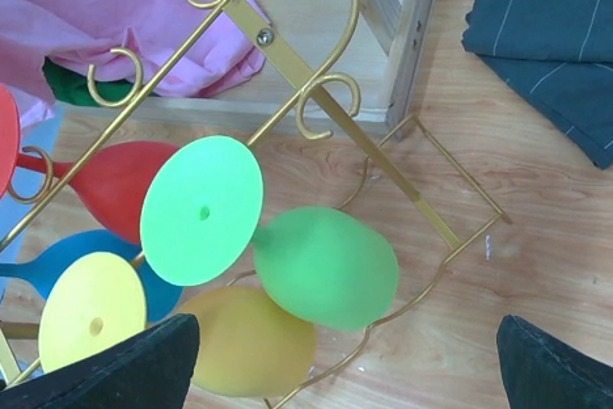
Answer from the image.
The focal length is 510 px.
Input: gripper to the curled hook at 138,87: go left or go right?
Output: left
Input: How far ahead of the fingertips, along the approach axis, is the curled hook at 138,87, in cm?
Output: about 17.4 centimetres
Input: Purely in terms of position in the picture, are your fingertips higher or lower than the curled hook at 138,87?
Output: lower
